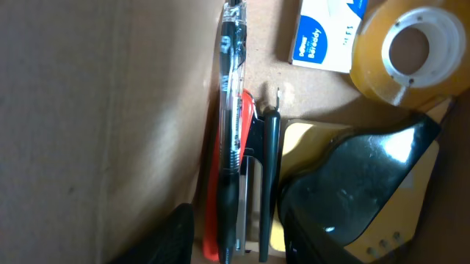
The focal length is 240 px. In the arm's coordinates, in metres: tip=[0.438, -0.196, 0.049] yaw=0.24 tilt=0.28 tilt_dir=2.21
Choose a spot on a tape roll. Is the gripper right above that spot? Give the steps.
Tape roll: at (436, 17)
Where the gripper would land: (239, 193)
Gap right in the image ≈ 0.090 m
Gap up in the image ≈ 0.084 m
Image right, in the arm's axes = (cos(yaw), sin(yaw)) = (cos(0.24), sin(0.24)) = (0.971, 0.238)
Image up, in the arm's axes = (-sin(yaw), cos(yaw)) = (-0.238, 0.971)
Move = gap right × image right + gap up × image up = 0.090 × (0.971, 0.238) + 0.084 × (-0.238, 0.971) = (0.067, 0.103) m
New position = tip + move = (0.438, -0.196) + (0.067, 0.103) = (0.505, -0.093) m
Distance to move = √(0.067² + 0.103²) = 0.123 m
Lined up (within 0.02 m)? 0.123 ≥ 0.02, so no
